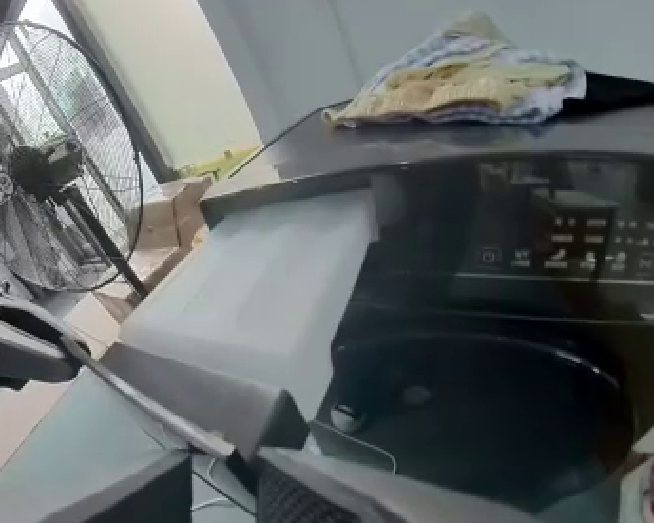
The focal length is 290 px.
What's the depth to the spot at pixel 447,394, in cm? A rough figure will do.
Approx. 29 cm
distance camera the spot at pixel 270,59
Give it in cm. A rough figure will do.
Approx. 86 cm
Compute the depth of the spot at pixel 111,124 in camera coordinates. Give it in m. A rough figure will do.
Approx. 1.51 m
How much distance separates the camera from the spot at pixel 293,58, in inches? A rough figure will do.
Approx. 33 in
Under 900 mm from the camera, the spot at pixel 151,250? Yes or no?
No
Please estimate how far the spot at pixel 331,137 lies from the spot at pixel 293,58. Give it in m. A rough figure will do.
Approx. 0.69 m
